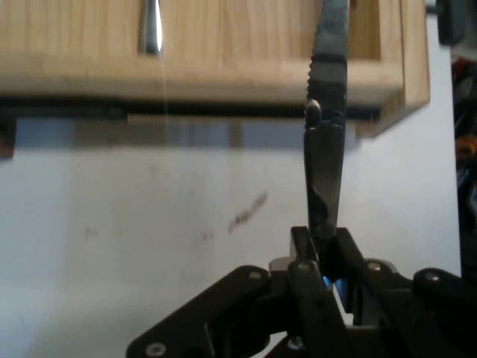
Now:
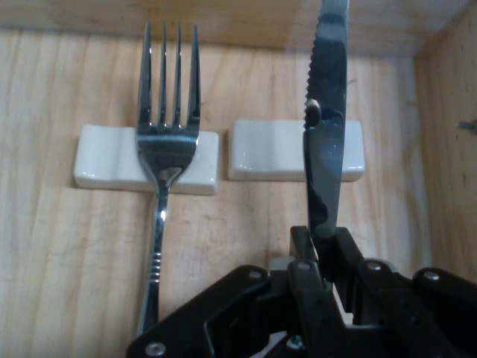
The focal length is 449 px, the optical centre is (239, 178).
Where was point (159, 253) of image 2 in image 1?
out of view
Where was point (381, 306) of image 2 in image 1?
on the gripper
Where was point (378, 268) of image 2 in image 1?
on the gripper
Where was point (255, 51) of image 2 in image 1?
out of view
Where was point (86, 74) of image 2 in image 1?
out of view
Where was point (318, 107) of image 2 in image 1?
moved
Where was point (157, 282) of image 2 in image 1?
out of view
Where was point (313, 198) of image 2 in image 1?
moved
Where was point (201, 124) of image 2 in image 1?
out of view
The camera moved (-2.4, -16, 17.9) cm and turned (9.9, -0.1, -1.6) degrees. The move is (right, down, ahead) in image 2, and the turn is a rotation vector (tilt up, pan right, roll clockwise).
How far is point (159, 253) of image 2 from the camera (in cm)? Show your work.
In image 1: out of view, so can't triangulate
Estimated depth ~ 22.3 cm
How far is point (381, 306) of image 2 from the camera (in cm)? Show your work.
In image 1: it moves with the camera, so can't triangulate
Estimated depth ~ 11.1 cm
